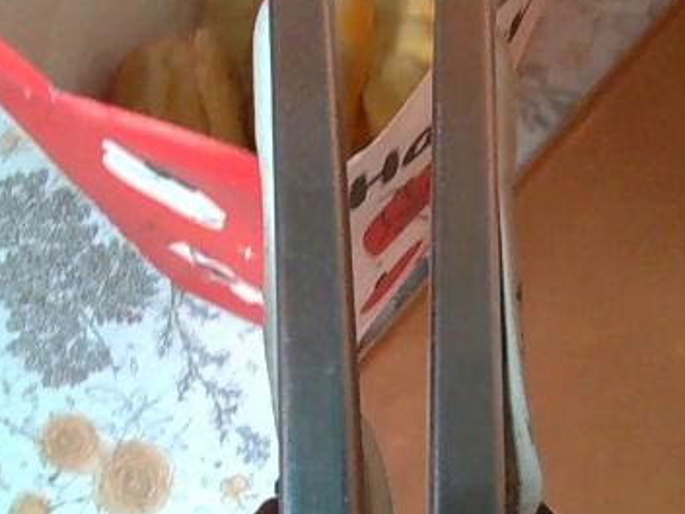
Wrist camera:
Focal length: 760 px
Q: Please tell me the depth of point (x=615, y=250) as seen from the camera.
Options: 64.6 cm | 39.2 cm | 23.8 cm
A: 39.2 cm
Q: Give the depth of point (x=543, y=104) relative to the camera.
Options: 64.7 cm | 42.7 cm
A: 42.7 cm
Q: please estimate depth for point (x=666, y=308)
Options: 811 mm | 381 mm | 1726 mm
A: 381 mm
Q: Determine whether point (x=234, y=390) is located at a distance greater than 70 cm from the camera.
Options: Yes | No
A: No
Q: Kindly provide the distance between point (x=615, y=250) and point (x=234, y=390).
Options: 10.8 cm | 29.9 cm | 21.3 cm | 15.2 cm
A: 21.3 cm
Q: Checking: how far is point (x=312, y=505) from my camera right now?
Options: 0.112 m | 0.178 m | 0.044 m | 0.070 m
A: 0.070 m
